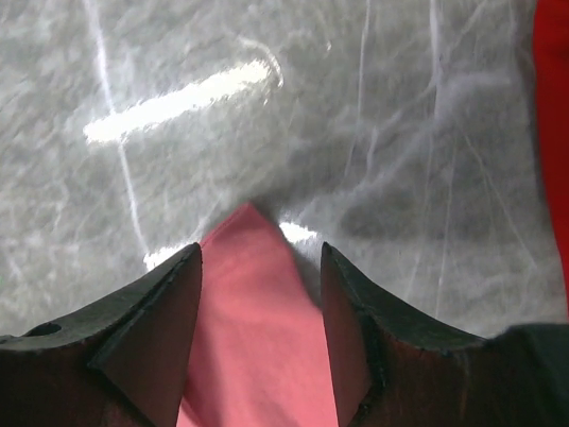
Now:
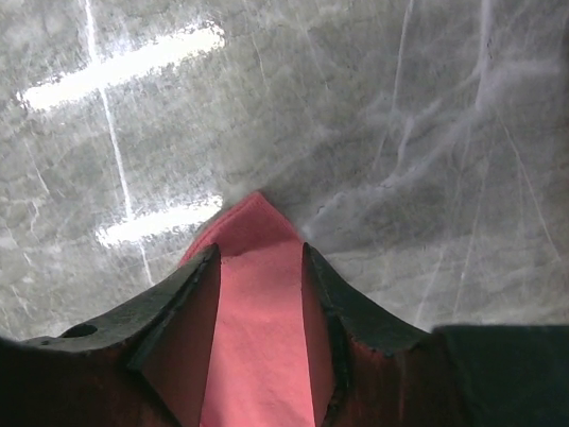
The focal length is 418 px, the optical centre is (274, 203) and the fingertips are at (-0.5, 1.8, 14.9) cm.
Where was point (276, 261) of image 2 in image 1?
[265, 264]
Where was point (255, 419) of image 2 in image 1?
[248, 419]
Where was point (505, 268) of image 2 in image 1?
[482, 274]
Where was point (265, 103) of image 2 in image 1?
[246, 116]
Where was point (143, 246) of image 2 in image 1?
[147, 247]
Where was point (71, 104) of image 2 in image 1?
[87, 120]
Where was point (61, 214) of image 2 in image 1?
[78, 216]
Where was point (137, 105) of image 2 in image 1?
[139, 120]
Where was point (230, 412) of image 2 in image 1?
[227, 411]
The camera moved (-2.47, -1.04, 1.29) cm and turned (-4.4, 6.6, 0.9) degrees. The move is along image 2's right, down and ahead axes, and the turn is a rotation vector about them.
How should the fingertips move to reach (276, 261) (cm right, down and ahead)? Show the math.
In image 1: (265, 264)
Lens distortion: small
Without the rotation = (265, 264) rotated by (4.4, -6.6, -0.9) degrees = (217, 232)
Disparity in x = 217 - 276 = -59 px
Pixels from centre = 217 - 274 = -57 px
Depth = (focal length × move right - pixels from centre × move ahead) / disparity = (418 × (-2.47) - (-57) × 1.29) / (-59) = (-1032.46 - (-73.53)) / (-59) = -958.93 / (-59) = 16.3 cm
Right of the camera = (x - centre x) × depth / focal length = (276 - 274) × 16.3 / 418 = 0.1 cm
Down from the camera = (y - centre y) × depth / focal length = (261 - 203) × 16.3 / 418 = 2.3 cm
From the fingertips = (right, down, depth) - fingertips = (0.1, 2.3, 16.3) - (-0.5, 1.8, 14.9) = (0.6, 0.5, 1.4) cm
Between the fingers? maybe
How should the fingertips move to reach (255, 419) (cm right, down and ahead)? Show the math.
In image 1: (248, 419)
Lens distortion: small
Without the rotation = (248, 419) rotated by (4.4, -6.6, -0.9) degrees = (204, 383)
Disparity in x = 204 - 255 = -51 px
Pixels from centre = 204 - 274 = -70 px
Depth = (focal length × move right - pixels from centre × move ahead) / disparity = (418 × (-2.47) - (-70) × 1.29) / (-51) = (-1032.46 - (-90.3)) / (-51) = -942.16 / (-51) = 18.5 cm
Right of the camera = (x - centre x) × depth / focal length = (255 - 274) × 18.5 / 418 = -0.8 cm
Down from the camera = (y - centre y) × depth / focal length = (419 - 203) × 18.5 / 418 = 9.6 cm
From the fingertips = (right, down, depth) - fingertips = (-0.8, 9.6, 18.5) - (-0.5, 1.8, 14.9) = (-0.3, 7.8, 3.6) cm
Between the fingers? no
